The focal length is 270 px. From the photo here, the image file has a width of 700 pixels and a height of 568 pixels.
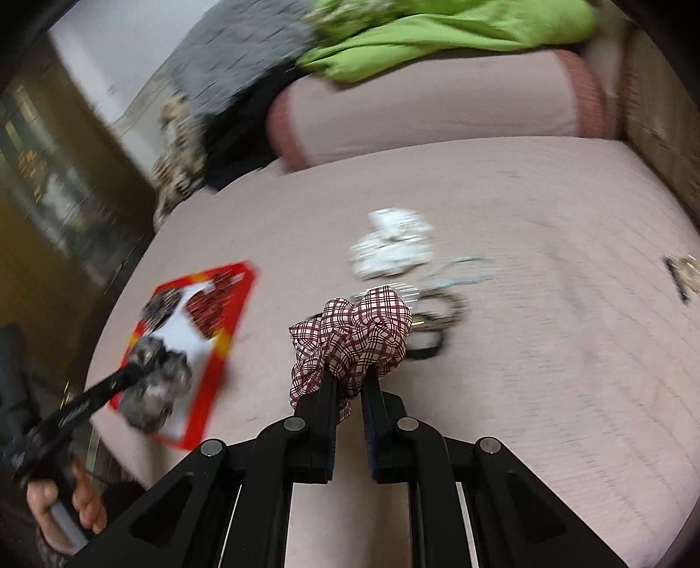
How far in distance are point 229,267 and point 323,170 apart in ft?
0.969

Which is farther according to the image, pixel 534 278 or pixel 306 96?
pixel 306 96

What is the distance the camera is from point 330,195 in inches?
17.11

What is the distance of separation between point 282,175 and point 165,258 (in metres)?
0.381

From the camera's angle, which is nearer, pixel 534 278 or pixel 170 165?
pixel 534 278

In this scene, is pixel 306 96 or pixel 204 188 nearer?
pixel 306 96

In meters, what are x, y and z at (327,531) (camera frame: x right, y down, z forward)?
(-0.014, 0.184, 0.157)

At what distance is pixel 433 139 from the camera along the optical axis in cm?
45.4

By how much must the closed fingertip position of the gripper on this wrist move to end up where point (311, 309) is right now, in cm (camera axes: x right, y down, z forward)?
(-4.0, -2.7, 17.4)

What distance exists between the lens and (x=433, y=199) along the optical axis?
0.334 meters

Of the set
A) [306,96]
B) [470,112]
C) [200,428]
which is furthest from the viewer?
[306,96]

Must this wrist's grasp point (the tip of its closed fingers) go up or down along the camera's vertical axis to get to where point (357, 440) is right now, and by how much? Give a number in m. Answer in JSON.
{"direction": "down", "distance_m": 0.077}

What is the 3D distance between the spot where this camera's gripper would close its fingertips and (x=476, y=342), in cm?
13.9

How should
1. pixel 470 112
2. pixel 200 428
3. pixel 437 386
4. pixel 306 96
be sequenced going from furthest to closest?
pixel 306 96
pixel 470 112
pixel 200 428
pixel 437 386

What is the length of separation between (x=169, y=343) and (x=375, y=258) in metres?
0.344

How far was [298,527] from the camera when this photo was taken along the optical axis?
16.5 cm

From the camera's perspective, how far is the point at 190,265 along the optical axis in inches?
19.60

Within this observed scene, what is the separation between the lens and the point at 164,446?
0.255 meters

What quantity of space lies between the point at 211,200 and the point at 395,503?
31.06 inches

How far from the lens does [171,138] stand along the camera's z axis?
626 mm

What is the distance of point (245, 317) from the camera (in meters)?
0.337

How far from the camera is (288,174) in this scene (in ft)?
1.914

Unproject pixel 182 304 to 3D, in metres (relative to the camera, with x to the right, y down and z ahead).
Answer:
(-0.286, 0.005, 0.410)

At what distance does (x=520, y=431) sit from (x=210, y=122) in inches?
38.23

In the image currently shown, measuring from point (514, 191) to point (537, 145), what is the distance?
18.3 centimetres

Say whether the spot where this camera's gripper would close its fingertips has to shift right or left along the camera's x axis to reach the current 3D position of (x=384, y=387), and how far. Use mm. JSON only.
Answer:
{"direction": "right", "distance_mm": 32}

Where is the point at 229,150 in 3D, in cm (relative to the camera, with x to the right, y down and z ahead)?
(-33.0, -43.2, 62.8)
